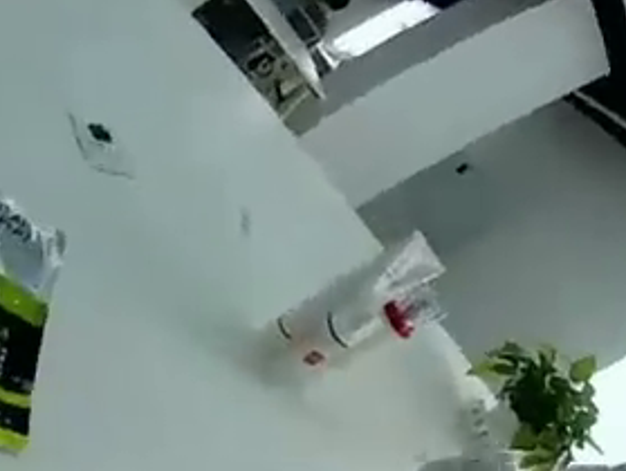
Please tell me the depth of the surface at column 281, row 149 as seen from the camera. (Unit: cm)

roughly 96 centimetres

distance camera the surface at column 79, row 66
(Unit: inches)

roughly 17 inches

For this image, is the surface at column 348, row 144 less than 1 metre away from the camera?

no

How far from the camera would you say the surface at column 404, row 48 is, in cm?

roughly 280 centimetres

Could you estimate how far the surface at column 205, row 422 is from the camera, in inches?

roughly 12 inches

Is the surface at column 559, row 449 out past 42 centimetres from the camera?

yes

